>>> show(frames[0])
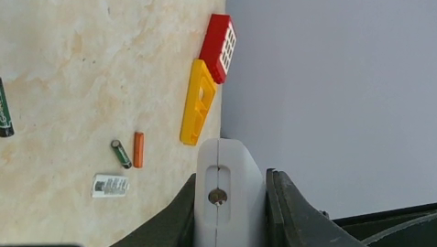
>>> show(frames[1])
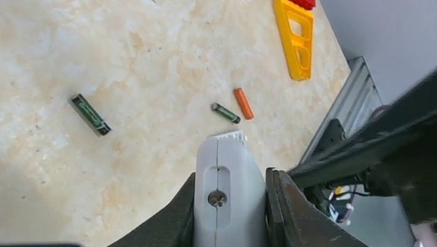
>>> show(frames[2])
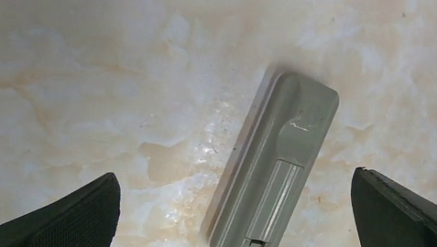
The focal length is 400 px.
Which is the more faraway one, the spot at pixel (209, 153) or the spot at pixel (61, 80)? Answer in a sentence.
That's the spot at pixel (209, 153).
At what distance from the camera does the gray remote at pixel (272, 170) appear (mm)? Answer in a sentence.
Its depth is about 249 millimeters.
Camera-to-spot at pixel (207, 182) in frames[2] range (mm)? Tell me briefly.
About 260 millimeters from the camera.
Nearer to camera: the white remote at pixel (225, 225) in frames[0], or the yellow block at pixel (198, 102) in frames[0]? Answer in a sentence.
It looks like the white remote is nearer.
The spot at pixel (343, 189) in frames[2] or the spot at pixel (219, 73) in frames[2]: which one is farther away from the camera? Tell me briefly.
The spot at pixel (343, 189) in frames[2], I'd say.
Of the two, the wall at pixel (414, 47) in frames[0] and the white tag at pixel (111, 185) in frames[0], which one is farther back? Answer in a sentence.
The wall is more distant.
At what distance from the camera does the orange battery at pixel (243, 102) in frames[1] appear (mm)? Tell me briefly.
Around 515 millimeters.
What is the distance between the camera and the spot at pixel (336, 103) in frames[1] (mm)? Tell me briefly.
Estimated at 711 millimeters.
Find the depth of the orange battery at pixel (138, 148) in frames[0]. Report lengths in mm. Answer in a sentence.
It's 483 millimeters away.
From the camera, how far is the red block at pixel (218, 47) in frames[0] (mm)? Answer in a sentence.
That's 644 millimeters.
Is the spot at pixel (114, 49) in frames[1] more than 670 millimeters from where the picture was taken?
No
